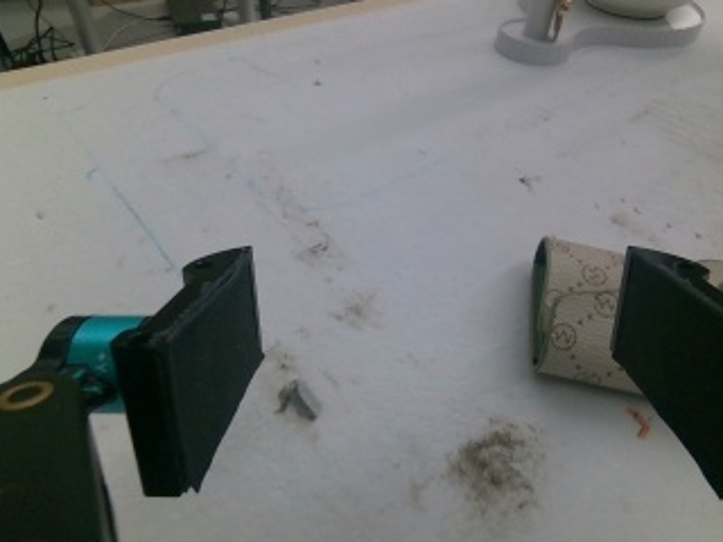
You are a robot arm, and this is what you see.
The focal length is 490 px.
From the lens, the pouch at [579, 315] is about 15.5 centimeters away.
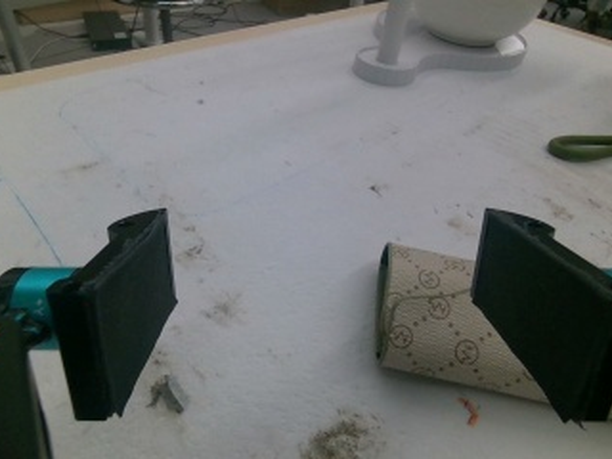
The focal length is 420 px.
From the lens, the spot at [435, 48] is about 43.3 centimeters away.
